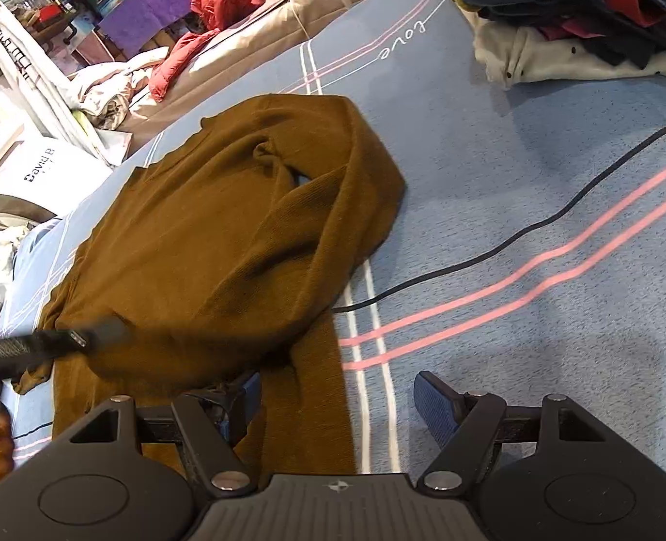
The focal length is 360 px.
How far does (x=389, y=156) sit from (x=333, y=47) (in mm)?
259

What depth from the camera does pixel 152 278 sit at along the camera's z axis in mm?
302

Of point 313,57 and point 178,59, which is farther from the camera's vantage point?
point 178,59

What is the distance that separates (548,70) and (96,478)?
0.824 feet

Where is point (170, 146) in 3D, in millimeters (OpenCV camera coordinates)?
(-245, -190, 482)

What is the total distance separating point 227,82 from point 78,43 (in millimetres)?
1458

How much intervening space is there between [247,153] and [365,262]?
170mm

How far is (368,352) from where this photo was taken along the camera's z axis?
176mm

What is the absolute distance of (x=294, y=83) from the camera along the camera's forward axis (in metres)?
0.373

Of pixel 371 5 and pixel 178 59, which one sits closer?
pixel 371 5

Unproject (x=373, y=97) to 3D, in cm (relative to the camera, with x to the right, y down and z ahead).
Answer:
(3.5, -15.1, 28.6)

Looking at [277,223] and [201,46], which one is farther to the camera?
[201,46]

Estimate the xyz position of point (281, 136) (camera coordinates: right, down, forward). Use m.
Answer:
(-0.042, -0.109, 0.275)

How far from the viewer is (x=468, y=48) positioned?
24.2 cm

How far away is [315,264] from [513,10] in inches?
7.00

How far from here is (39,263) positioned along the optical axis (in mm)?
617

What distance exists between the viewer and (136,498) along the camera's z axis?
0.044 metres

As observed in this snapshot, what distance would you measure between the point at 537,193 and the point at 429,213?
64mm

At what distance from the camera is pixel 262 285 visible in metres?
0.206

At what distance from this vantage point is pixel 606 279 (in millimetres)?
124

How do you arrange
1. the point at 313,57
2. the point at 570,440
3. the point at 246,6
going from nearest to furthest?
the point at 570,440 → the point at 313,57 → the point at 246,6

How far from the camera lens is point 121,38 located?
148.7 cm

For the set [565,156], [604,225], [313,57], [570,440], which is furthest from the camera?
[313,57]
